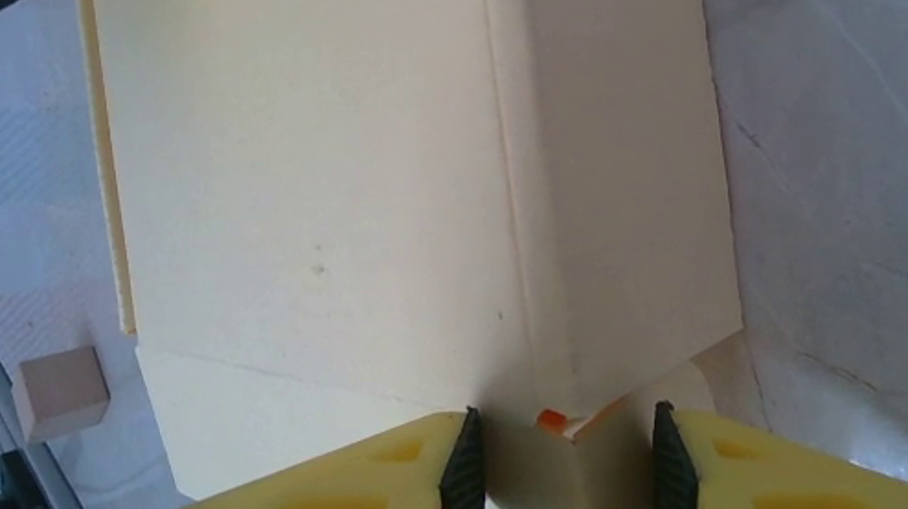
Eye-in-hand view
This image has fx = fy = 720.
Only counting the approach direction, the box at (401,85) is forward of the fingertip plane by 1.0 inches.
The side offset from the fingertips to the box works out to 0.9 inches to the left.
